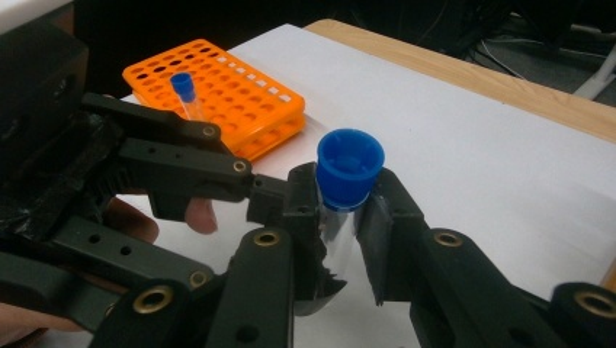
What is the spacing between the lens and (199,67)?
0.401 m

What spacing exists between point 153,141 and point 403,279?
12.0cm

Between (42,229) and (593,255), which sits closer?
(42,229)

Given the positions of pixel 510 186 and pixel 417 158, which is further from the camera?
pixel 417 158

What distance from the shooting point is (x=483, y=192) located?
28.0cm

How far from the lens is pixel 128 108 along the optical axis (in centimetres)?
13.6

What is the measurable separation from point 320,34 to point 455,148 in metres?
0.372

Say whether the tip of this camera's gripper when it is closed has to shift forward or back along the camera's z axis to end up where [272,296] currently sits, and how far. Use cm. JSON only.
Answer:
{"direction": "back", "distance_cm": 6.1}

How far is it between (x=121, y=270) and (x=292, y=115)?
0.248m

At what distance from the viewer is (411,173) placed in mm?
304

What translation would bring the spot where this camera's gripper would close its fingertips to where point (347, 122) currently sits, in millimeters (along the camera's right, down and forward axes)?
(38, -66, 255)

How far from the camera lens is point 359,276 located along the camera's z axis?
0.239 m

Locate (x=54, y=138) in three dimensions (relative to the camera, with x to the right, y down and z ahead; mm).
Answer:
(-92, -13, 114)

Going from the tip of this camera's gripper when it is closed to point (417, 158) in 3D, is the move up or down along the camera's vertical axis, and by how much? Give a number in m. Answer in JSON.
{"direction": "up", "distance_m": 0.022}

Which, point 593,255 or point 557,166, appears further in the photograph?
point 557,166

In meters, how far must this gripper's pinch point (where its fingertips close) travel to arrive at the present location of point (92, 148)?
0.089

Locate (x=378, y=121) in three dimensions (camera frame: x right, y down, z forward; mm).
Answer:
(82, -61, 363)

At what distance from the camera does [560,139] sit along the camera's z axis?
1.023 feet

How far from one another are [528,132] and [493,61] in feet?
4.919

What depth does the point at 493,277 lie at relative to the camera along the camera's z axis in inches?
2.18

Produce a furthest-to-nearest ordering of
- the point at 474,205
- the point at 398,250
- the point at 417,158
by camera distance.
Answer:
the point at 417,158
the point at 474,205
the point at 398,250

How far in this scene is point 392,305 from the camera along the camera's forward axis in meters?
0.222

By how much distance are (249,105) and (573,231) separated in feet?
1.003

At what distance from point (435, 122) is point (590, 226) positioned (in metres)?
0.165

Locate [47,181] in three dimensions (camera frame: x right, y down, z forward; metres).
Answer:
(-0.085, 0.003, 0.102)

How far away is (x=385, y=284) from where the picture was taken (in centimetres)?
7.7

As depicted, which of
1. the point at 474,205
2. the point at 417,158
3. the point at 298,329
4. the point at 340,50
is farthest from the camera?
the point at 340,50
